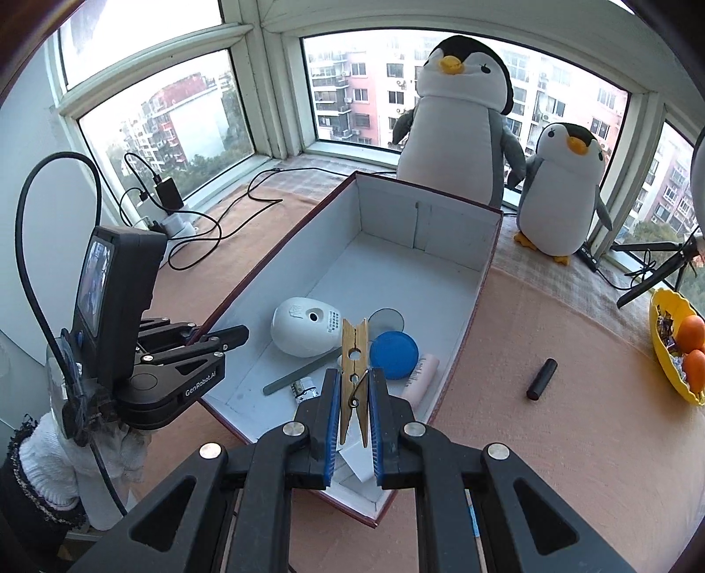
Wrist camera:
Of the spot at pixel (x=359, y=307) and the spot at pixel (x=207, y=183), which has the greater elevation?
The spot at pixel (x=207, y=183).
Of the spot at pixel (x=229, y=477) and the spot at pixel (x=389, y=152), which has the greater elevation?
The spot at pixel (x=229, y=477).
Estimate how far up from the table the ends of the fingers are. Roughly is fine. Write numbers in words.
One hundred thirty-eight millimetres.
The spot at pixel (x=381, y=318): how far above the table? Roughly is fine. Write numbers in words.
Nineteen millimetres.
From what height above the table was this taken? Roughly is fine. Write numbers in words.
Two hundred sixty-five millimetres.
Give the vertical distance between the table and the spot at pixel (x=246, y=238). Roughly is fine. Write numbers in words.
Zero millimetres.
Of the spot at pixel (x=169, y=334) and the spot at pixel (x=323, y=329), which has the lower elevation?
The spot at pixel (x=323, y=329).
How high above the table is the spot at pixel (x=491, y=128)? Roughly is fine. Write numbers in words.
One hundred sixty-four millimetres.
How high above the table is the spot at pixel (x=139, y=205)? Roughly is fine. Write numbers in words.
One hundred ten millimetres.
